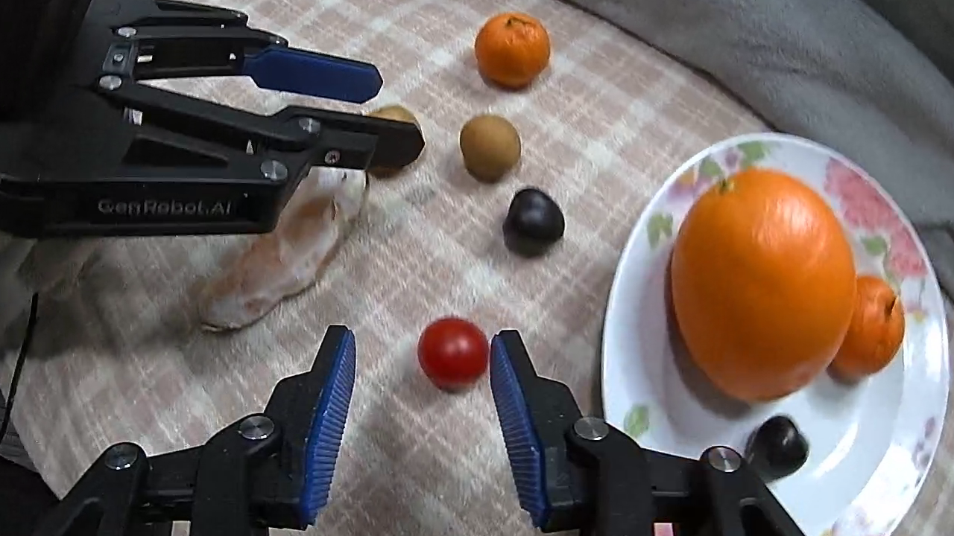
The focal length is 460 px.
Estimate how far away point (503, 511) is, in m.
0.134
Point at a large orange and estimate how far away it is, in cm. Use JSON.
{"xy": [763, 274], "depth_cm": 9.6}
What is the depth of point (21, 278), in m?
0.128
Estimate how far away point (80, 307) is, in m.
0.194
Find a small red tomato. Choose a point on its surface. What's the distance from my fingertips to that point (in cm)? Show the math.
Where the fingertips would meet: at (419, 352), depth ≈ 12.9 cm
Small red tomato: at (452, 348), depth ≈ 14.6 cm
Ahead = object depth − fingertip depth = 14.6 − 12.9 = 1.7 cm
Right of the fingertips ≈ 1.1 cm
Down from the fingertips ≈ 0.3 cm
Distance = √(ahead² + right² + down²) = √(1.7² + 1.1² + 0.3²) = 2.0 cm
